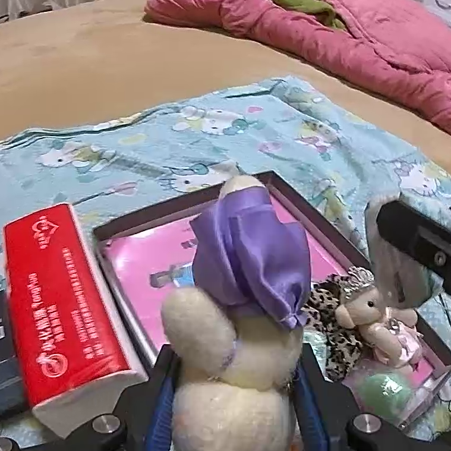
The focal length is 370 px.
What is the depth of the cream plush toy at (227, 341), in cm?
11.0
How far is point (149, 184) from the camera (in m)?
0.453
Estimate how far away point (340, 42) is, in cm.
74.0
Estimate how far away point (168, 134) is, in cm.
53.2
